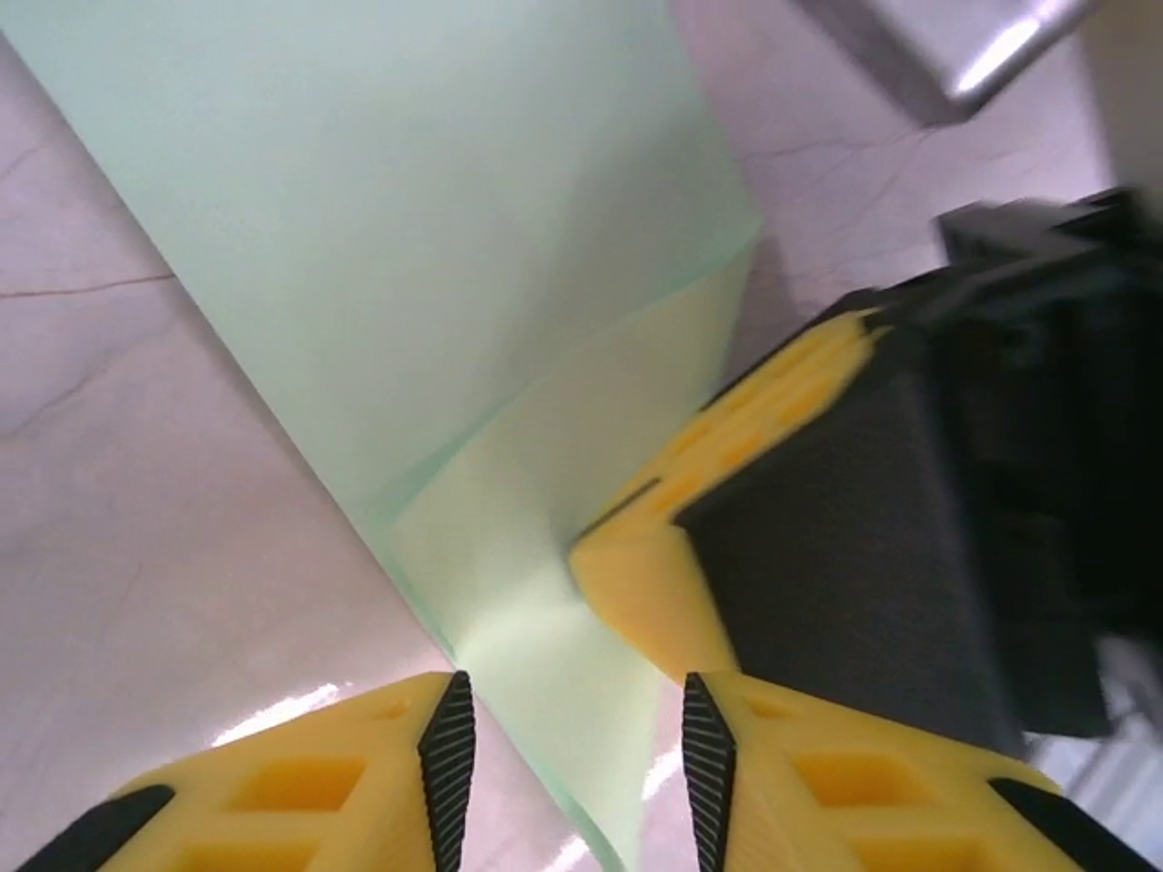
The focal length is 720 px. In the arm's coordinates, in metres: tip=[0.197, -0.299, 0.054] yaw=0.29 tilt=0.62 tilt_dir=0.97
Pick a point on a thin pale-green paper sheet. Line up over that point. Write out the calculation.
Thin pale-green paper sheet: pixel (429, 209)
Spot straight below the gripper: (473, 625)
Offset right in the image ≈ -0.007 m
Offset up in the image ≈ 0.070 m
Image right, in the arm's axes = (cos(yaw), sin(yaw)) = (cos(0.29), sin(0.29)) = (0.958, 0.286)
Image up, in the arm's axes = (-sin(yaw), cos(yaw)) = (-0.286, 0.958)
Move = offset right × image right + offset up × image up = -0.007 × (0.958, 0.286) + 0.070 × (-0.286, 0.958) = (-0.027, 0.065) m
Target = tip + move = (0.197, -0.299) + (-0.027, 0.065) = (0.170, -0.234) m
Distance to move = √((-0.027)² + 0.065²) = 0.070 m
Lined up already (within 0.02 m)? 0.070 ≥ 0.02, so no
